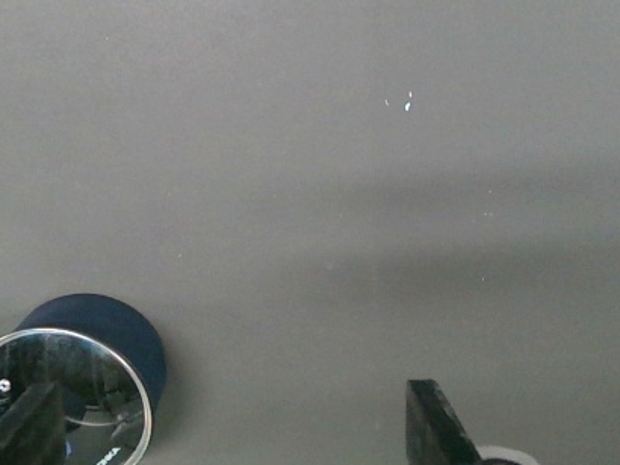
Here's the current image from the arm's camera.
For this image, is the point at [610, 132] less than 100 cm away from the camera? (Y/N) Y.
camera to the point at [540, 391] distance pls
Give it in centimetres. 61.1 cm.
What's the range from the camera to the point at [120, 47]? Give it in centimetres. 49.4 cm.
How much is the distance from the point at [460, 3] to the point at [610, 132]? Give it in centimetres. 17.8 cm.
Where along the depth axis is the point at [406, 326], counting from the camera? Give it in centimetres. 58.5 cm.
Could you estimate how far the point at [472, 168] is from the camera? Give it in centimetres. 53.7 cm.
